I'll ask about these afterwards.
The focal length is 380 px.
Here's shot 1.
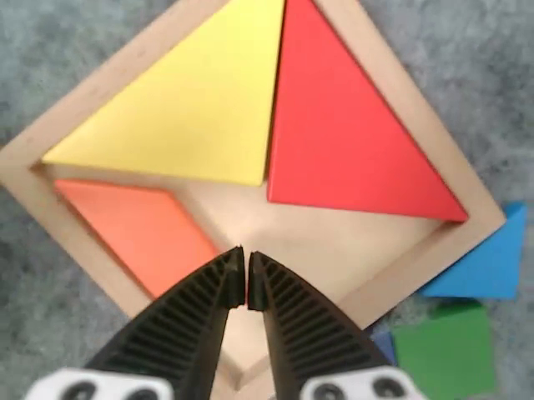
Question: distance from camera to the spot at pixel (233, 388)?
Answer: 137 mm.

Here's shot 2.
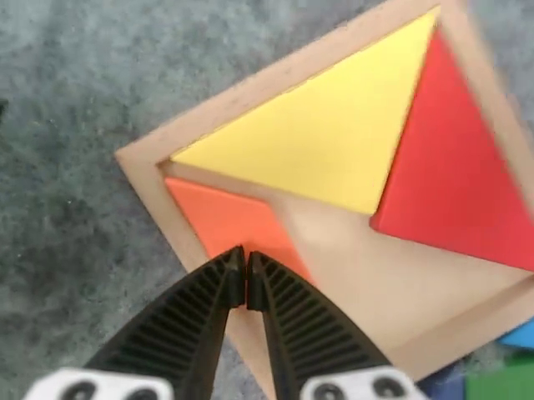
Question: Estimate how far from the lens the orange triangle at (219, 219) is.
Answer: 127 mm, roughly.

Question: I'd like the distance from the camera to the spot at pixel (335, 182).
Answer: 125 mm, roughly.

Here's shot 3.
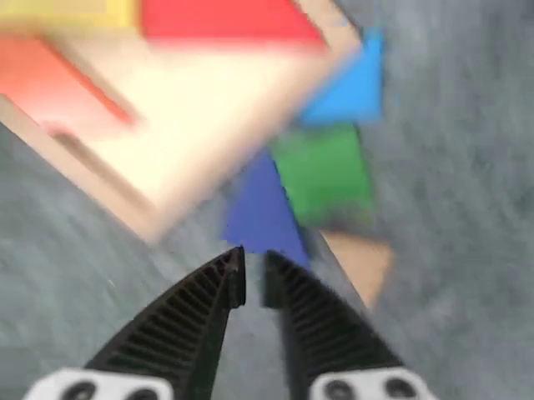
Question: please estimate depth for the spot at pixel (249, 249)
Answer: The depth is 167 mm.

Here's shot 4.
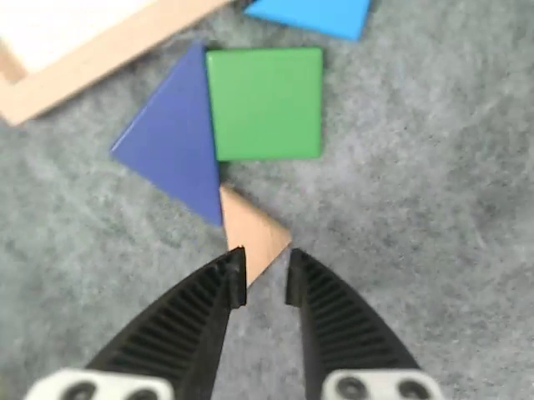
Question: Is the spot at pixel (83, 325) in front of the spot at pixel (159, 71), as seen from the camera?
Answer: No.

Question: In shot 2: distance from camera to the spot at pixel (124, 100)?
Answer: It's roughly 128 mm from the lens.

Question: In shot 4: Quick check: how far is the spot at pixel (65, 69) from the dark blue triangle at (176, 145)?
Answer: About 39 mm, straight-line.

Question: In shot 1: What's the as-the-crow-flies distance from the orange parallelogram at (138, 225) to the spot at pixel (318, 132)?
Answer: 66 mm or so.

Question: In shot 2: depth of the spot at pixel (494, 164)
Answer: 127 mm, roughly.

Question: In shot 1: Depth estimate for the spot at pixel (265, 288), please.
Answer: About 106 mm.

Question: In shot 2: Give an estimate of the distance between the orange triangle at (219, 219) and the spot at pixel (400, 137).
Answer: Looks like 66 mm.

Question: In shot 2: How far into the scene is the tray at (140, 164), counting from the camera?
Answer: About 121 mm from the camera.

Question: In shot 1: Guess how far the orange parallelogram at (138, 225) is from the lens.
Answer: That's 125 mm.

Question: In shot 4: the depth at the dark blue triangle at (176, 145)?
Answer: Close to 126 mm.

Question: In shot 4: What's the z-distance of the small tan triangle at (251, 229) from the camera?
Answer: About 141 mm from the camera.

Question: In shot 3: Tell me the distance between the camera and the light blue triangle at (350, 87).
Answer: Somewhere near 147 mm.

